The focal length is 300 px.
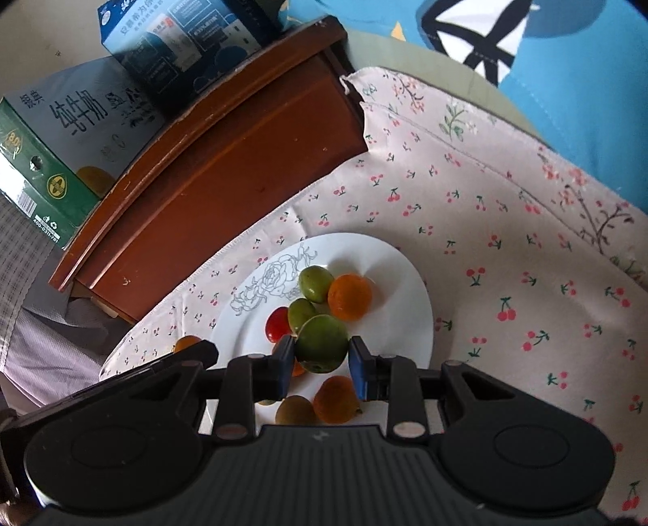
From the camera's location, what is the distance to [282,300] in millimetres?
274

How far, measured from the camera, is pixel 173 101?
44.6 centimetres

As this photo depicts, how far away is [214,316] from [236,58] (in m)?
0.396

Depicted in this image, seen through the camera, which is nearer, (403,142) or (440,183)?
(440,183)

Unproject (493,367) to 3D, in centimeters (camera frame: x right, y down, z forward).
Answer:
(10.4, 5.7, 15.3)

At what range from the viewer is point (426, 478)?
42 millimetres

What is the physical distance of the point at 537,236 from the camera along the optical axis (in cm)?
16.0

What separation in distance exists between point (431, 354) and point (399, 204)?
147 mm

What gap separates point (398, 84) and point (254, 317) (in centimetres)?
24.4

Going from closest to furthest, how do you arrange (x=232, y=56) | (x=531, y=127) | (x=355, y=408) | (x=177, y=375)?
(x=177, y=375)
(x=531, y=127)
(x=355, y=408)
(x=232, y=56)

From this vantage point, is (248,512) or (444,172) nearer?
(248,512)

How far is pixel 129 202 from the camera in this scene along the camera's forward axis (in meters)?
0.280

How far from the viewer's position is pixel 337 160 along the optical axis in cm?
34.5

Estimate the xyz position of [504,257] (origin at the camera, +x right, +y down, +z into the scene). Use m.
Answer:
(0.132, -0.010, 0.186)

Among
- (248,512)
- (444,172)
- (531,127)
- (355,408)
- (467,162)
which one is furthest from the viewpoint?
(444,172)

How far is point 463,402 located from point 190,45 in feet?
1.824

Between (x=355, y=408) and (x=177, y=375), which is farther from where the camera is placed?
(x=355, y=408)

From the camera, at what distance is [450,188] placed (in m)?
0.236

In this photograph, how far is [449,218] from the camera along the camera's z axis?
0.231 metres

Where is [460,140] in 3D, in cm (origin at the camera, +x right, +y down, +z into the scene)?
(9.8, -9.2, 17.9)

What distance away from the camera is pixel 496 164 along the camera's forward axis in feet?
0.526

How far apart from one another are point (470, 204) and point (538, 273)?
0.082 metres

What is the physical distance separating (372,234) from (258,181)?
0.153 m
